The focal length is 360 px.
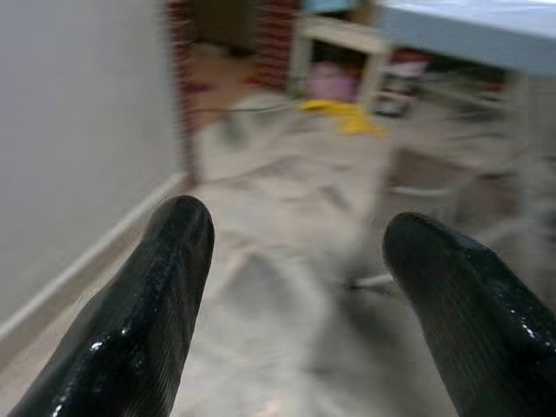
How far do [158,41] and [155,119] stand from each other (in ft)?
0.644

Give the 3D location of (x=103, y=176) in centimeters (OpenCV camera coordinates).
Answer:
(-43.3, -7.8, 85.7)

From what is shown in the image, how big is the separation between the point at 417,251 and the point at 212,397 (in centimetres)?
82.1

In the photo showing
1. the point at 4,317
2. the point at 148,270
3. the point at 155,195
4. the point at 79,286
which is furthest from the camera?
the point at 155,195

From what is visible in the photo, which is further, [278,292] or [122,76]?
[278,292]

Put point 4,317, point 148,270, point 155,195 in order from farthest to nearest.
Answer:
1. point 155,195
2. point 4,317
3. point 148,270

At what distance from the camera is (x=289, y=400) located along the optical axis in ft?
2.590

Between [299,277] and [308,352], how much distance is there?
211 mm

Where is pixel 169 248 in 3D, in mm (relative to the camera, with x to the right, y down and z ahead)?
(-22, 8, 70)

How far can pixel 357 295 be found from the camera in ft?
3.184

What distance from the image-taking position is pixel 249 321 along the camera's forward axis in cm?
89.1

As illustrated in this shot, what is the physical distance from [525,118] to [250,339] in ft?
2.804

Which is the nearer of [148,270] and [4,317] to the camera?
[148,270]

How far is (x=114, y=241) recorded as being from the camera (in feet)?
3.132

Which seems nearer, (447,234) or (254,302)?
(447,234)

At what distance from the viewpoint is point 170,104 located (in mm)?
986

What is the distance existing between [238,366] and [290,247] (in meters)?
0.381

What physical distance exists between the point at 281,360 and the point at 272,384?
58 millimetres

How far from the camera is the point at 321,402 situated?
0.792 m

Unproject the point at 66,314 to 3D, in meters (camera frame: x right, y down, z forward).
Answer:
(-0.529, 0.262, 0.862)

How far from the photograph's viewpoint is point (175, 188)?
1.139 m

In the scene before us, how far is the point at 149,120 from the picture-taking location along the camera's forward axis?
0.934m

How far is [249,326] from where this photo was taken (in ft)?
2.896
